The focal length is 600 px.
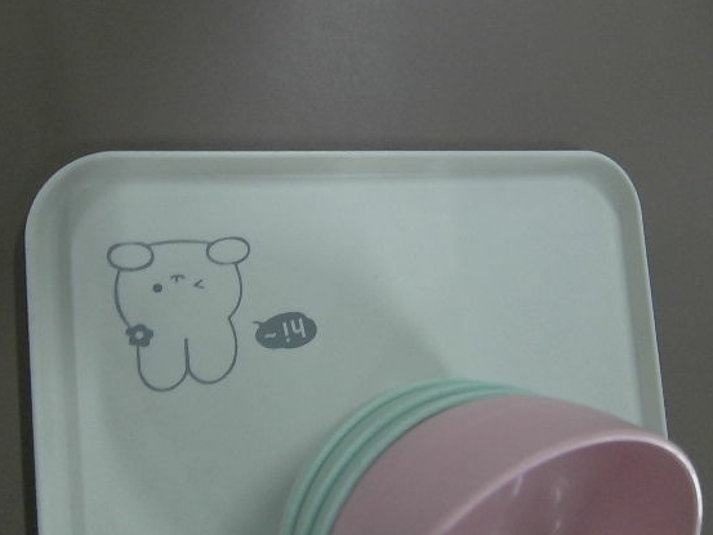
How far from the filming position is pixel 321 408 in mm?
276

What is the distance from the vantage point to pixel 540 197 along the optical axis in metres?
0.329

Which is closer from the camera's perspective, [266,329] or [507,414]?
[507,414]

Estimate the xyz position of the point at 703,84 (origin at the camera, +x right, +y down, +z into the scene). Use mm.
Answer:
(219, -116, 384)

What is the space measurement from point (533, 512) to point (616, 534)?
0.032m

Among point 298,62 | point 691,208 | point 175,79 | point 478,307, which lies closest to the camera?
point 175,79

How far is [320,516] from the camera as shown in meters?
0.210

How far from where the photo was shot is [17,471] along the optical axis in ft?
0.756

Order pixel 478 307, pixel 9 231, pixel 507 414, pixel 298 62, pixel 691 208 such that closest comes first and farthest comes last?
pixel 507 414, pixel 9 231, pixel 298 62, pixel 478 307, pixel 691 208

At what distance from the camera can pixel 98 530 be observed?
0.781ft

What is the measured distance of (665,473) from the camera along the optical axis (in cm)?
21.7

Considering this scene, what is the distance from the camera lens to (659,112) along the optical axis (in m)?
0.368

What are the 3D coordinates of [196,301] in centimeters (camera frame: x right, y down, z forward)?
(-7.0, 1.5, 25.9)

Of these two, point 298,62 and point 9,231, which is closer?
point 9,231

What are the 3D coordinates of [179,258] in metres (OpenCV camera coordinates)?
(-0.077, -0.004, 0.258)

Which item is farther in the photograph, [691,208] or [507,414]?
[691,208]

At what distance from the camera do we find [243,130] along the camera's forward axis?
27.4 centimetres

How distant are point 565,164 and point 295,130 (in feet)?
0.499

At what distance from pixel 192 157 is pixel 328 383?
119 mm

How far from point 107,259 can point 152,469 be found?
89 mm

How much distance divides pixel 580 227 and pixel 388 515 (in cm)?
22.1

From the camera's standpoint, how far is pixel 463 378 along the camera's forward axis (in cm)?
30.3

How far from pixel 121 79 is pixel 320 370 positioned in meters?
0.157
